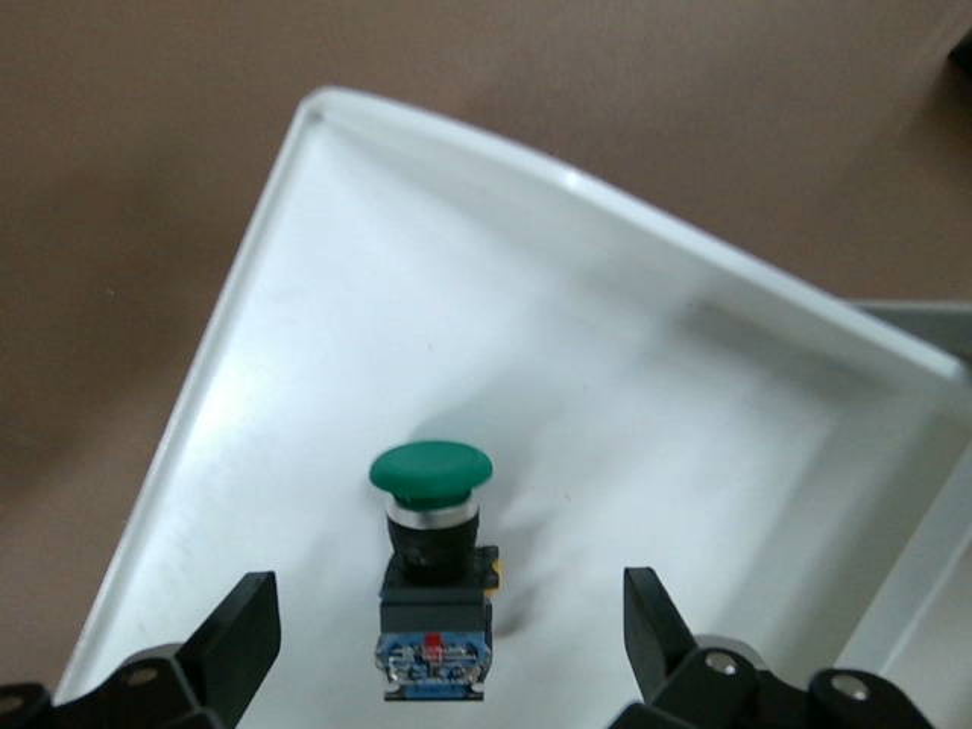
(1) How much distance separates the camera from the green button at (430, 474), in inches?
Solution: Looks like 7.0 inches.
